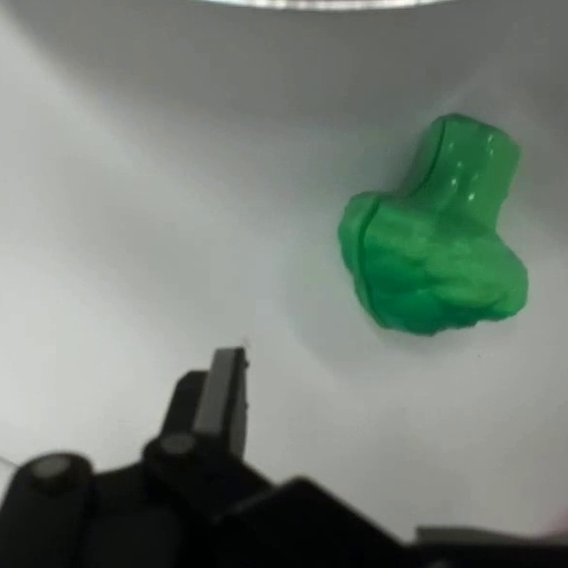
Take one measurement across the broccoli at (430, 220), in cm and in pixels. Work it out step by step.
Physical size ≈ 5.6 cm
Endpoints: (424, 131), (438, 332)
Size in the image = √((438 − 424)² + (332 − 131)²) = 201 px
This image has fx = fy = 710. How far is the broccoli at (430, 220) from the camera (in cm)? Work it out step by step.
Distance from the camera = focal length × physical size / size in the image = 710 × 5.6 / 201 = 19.8 cm
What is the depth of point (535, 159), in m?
0.219
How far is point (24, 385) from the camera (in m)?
0.257
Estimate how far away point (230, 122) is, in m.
0.220
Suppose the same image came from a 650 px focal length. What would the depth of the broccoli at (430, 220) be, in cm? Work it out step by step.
Distance from the camera = focal length × physical size / size in the image = 650 × 5.6 / 201 = 18.1 cm
